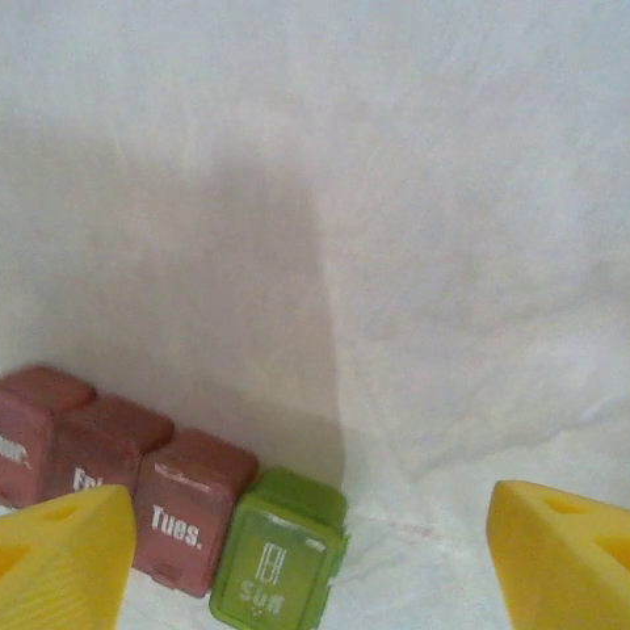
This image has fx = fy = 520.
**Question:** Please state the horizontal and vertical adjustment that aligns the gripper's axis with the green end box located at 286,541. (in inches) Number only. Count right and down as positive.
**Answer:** [-0.2, 1.4]

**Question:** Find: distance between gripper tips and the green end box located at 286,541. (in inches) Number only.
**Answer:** 1.7

